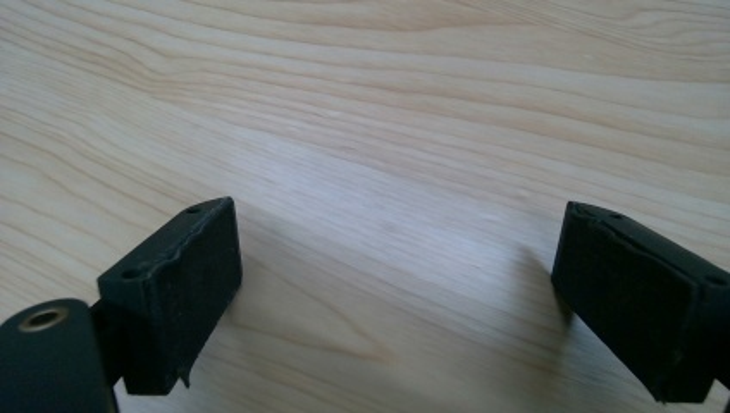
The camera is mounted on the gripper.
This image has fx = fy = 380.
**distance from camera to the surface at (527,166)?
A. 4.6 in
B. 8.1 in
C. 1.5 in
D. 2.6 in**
A.

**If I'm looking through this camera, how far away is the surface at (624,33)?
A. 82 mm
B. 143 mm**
B.

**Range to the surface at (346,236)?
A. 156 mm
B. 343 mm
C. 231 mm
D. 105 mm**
D.

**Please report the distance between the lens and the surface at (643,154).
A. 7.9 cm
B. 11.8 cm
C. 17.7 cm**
B.

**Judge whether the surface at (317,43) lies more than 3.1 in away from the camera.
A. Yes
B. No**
A.

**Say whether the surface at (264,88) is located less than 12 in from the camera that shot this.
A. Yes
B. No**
A.

